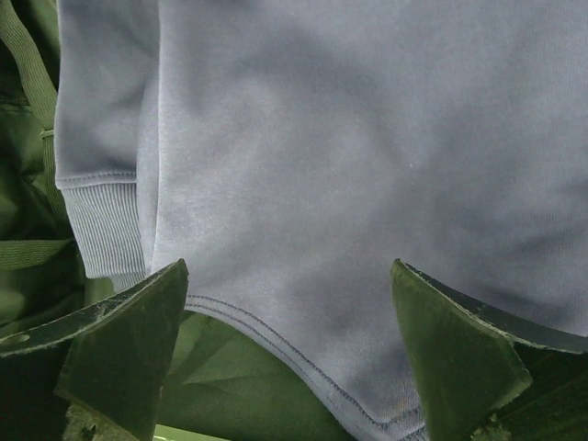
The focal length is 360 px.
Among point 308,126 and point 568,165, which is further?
point 308,126

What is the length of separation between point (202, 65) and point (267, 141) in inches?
1.88

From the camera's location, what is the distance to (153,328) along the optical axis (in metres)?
0.114

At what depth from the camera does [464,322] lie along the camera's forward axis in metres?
0.086

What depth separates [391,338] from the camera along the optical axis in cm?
17.1

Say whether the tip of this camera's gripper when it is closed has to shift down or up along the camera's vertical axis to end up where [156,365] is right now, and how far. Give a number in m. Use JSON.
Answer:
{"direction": "down", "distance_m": 0.026}

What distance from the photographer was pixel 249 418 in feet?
0.576

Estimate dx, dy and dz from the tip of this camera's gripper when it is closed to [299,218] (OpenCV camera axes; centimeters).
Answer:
(0.6, -2.2, 4.1)

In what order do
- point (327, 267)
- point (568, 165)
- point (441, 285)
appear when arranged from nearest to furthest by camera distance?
point (441, 285), point (568, 165), point (327, 267)

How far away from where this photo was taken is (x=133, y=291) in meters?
0.110

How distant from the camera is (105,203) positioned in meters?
0.218

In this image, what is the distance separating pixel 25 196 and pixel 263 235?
205mm

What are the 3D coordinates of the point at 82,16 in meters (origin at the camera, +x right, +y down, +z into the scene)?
(-0.120, -0.117, 0.204)

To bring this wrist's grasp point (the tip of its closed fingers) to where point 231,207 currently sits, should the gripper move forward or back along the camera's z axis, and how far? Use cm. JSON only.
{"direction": "forward", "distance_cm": 4.1}

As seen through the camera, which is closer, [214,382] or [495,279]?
[495,279]

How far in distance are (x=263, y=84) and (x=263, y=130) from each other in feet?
0.072

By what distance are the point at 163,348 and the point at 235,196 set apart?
0.288 feet

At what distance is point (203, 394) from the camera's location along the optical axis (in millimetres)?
196

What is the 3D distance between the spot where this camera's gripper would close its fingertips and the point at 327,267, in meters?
0.048

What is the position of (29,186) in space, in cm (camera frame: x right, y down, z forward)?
(-20.2, -2.7, 27.4)

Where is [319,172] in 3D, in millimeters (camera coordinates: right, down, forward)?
(14, -25, 183)

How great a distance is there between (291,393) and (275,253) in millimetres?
74

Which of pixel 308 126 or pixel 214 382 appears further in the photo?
pixel 214 382

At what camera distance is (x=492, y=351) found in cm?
7.3

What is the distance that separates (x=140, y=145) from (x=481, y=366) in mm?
193

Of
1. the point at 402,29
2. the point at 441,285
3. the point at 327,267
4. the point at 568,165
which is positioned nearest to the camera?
the point at 441,285

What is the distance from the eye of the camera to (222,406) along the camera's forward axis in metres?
0.186
